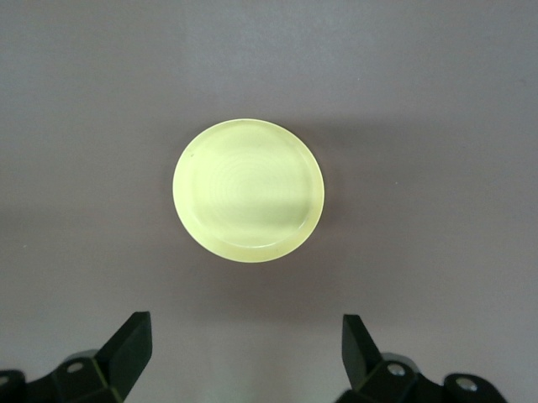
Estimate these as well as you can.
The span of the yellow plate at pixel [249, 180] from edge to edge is 18 centimetres.
